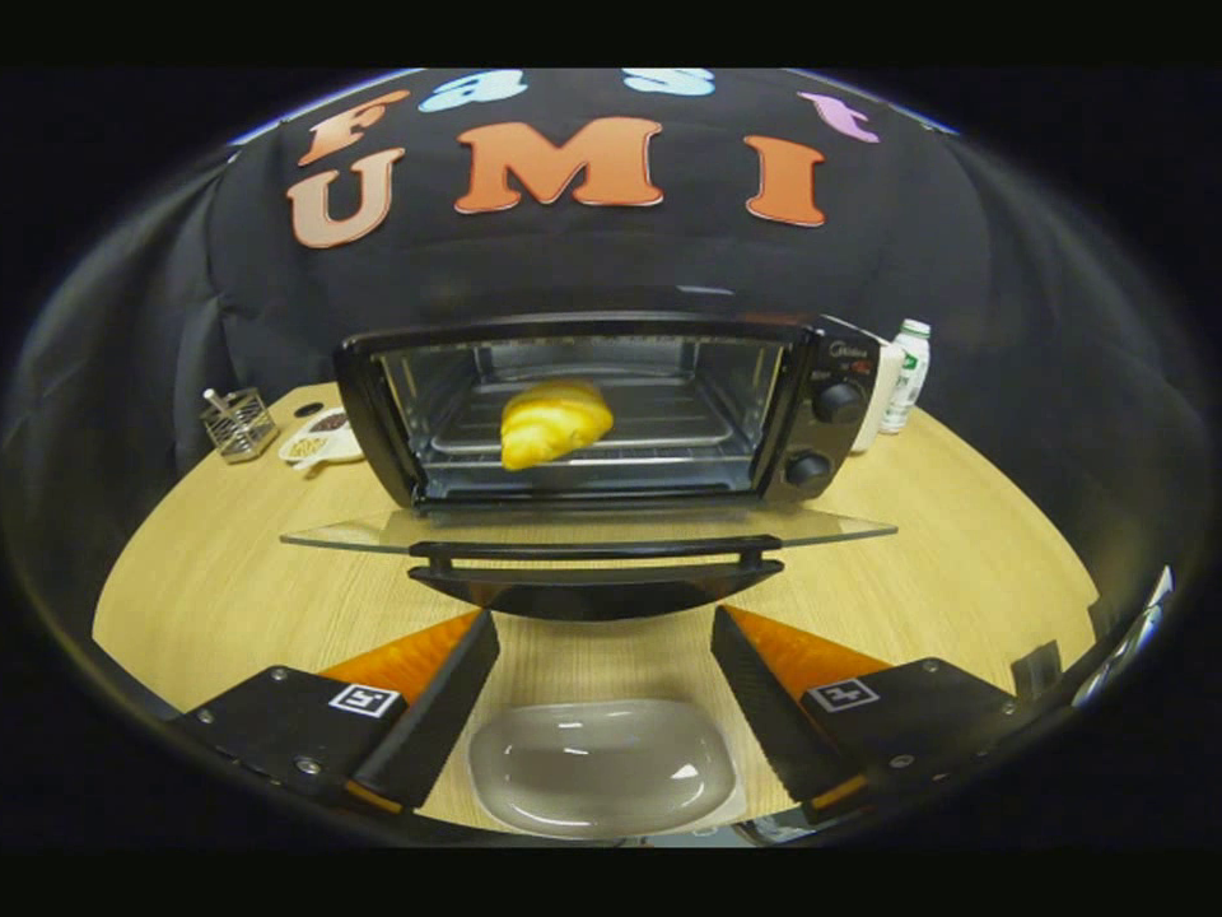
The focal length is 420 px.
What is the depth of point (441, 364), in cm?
36.0
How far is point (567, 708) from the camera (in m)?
0.190
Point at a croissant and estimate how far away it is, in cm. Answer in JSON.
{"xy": [555, 423], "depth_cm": 27.8}
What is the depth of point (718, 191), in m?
0.652
